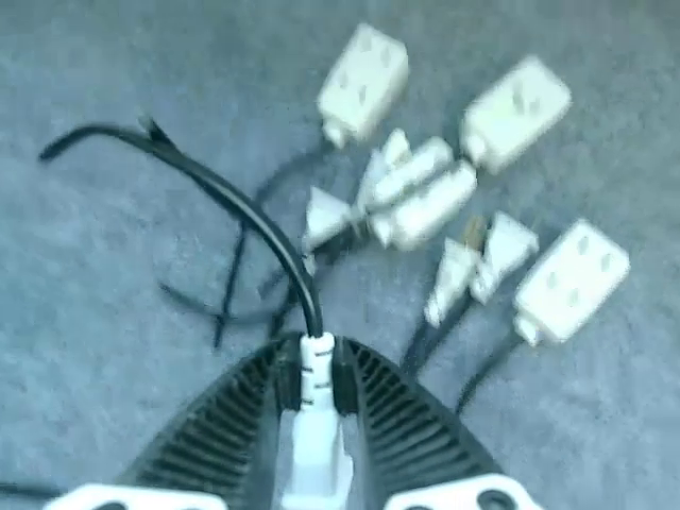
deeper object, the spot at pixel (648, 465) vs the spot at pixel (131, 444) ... the spot at pixel (131, 444)
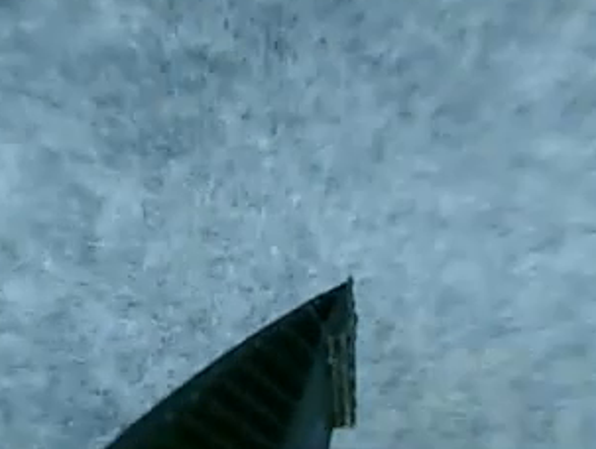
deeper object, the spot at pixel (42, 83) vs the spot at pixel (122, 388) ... the spot at pixel (122, 388)
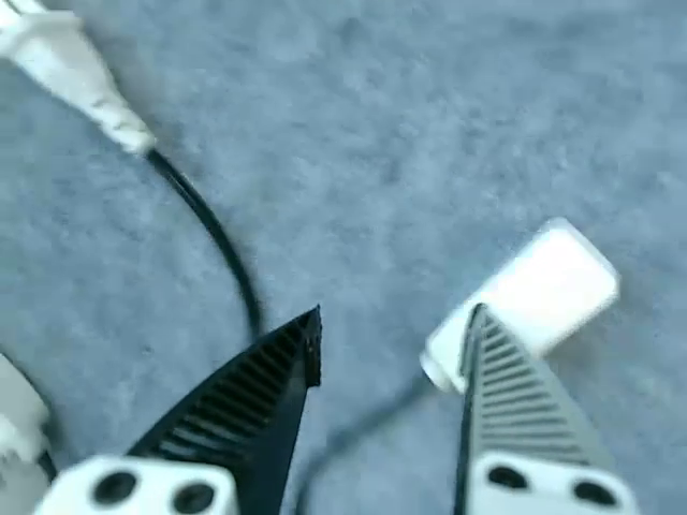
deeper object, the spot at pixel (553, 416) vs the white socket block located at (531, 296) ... the white socket block located at (531, 296)
